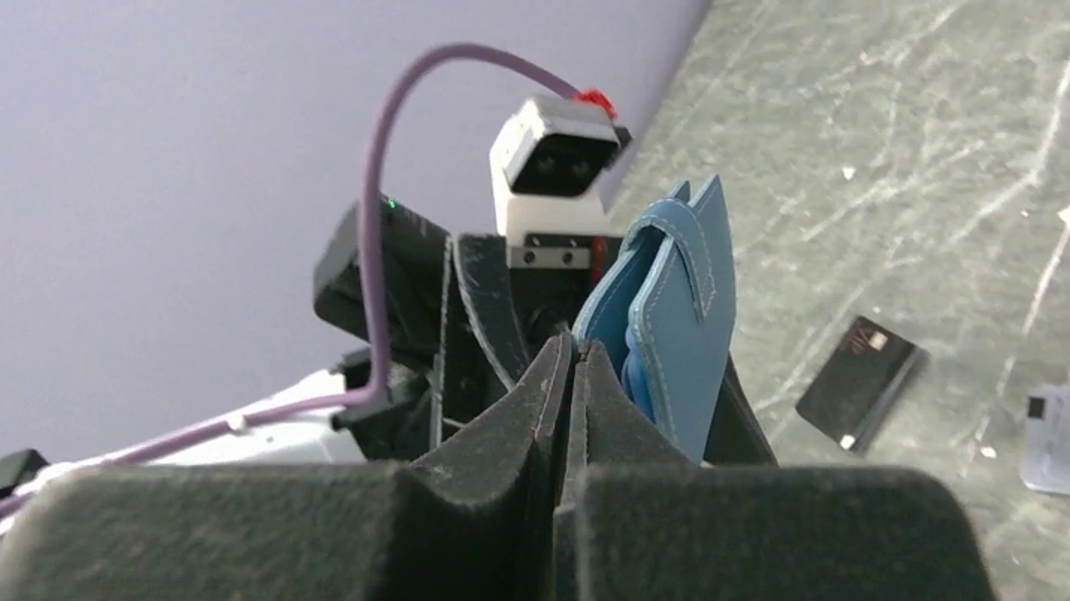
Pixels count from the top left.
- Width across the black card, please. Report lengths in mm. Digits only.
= 54
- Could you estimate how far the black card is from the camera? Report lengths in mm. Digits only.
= 458
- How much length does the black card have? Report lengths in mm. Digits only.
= 85
